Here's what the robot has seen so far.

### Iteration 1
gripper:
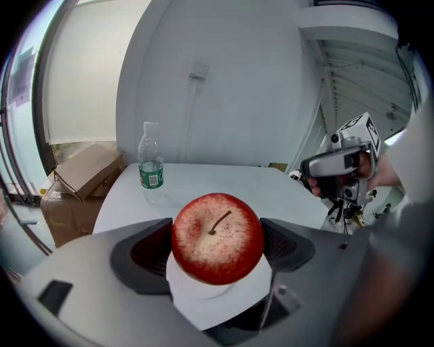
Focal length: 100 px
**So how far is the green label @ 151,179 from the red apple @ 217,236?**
The distance of the green label @ 151,179 from the red apple @ 217,236 is about 0.230 m.

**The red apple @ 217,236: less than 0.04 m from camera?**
No.

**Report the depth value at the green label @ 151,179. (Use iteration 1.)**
The image puts the green label @ 151,179 at a depth of 0.232 m.

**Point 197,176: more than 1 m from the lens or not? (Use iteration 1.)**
No.


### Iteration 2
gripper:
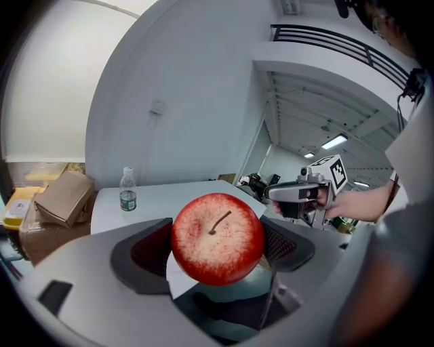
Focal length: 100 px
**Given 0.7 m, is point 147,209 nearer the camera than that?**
Yes.

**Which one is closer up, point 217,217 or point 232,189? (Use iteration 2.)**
Between point 217,217 and point 232,189, the lens is nearest to point 217,217.

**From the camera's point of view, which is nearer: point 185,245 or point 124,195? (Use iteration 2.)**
Out of point 185,245 and point 124,195, closest to the camera is point 185,245.

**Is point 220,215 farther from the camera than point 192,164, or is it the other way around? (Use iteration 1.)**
Out of point 220,215 and point 192,164, the one further from the camera is point 192,164.

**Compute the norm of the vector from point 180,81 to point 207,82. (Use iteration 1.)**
Point 180,81 and point 207,82 are 0.137 m apart.

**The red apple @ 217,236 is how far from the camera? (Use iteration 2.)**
From where the picture was taken, the red apple @ 217,236 is about 0.063 m away.

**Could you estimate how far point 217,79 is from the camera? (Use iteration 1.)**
From where the picture was taken, point 217,79 is about 0.437 m away.

